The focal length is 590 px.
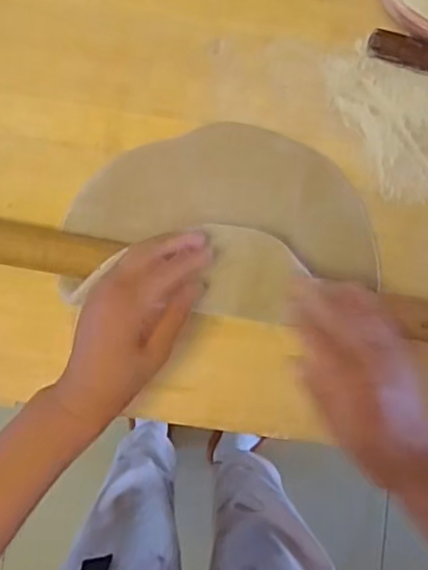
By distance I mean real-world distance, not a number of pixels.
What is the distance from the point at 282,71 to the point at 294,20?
50mm

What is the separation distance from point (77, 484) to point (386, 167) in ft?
3.523

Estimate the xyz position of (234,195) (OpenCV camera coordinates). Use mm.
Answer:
(19, -77, 488)

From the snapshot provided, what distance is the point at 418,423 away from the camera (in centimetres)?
41.6

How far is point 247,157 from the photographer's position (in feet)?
1.601

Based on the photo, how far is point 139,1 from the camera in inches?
19.65

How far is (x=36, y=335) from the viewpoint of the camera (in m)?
0.530

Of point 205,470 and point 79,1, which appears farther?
point 205,470

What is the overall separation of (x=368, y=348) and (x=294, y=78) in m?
0.253

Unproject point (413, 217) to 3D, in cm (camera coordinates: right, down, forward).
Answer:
(18.1, -6.1, 50.9)

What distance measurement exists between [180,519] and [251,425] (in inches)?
26.18

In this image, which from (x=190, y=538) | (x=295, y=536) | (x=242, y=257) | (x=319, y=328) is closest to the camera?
(x=319, y=328)

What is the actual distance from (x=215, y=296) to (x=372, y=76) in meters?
0.245

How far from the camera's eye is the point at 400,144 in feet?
1.659

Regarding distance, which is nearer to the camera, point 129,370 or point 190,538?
point 129,370

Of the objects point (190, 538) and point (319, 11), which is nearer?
point (319, 11)

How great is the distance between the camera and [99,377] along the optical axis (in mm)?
419

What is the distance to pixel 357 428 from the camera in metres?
0.402

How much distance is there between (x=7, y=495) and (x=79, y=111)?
0.300 m

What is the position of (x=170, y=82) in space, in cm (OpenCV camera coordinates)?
(-3.8, -18.0, 50.2)

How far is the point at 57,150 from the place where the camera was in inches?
20.11

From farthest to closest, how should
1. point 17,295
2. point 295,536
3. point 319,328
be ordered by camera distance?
point 295,536 > point 17,295 > point 319,328

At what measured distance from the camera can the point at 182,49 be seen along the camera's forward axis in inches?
19.74
